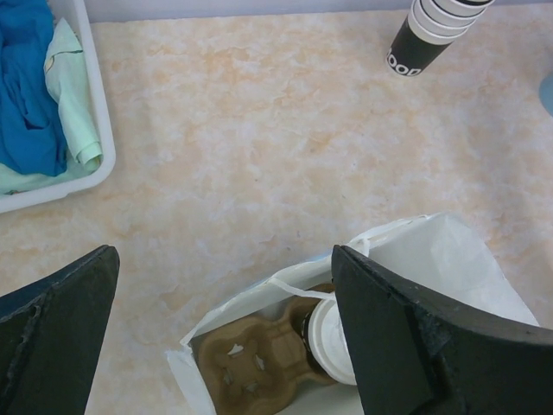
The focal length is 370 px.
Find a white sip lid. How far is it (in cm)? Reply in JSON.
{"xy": [326, 335], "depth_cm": 34.8}
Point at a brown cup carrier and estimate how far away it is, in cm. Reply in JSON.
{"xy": [257, 360], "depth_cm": 46.0}
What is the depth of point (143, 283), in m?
0.49
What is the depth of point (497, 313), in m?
0.25
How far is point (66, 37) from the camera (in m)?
0.47
